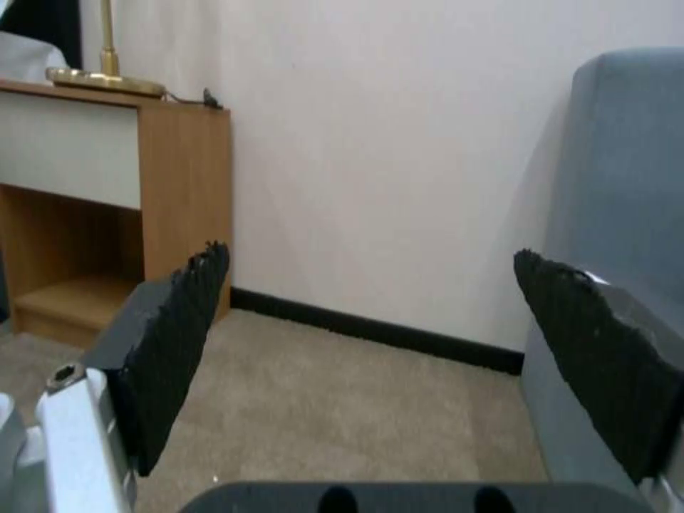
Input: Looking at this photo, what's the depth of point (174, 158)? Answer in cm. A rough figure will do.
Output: I'd estimate 76 cm.
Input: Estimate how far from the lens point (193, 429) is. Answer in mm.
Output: Point (193, 429) sits about 648 mm away.
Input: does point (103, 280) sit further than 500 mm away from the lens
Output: yes
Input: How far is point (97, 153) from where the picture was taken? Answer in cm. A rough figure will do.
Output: 69 cm from the camera.
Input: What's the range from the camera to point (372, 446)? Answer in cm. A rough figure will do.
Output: Looks like 66 cm.
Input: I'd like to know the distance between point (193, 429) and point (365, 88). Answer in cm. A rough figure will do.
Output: Straight line: 70 cm.
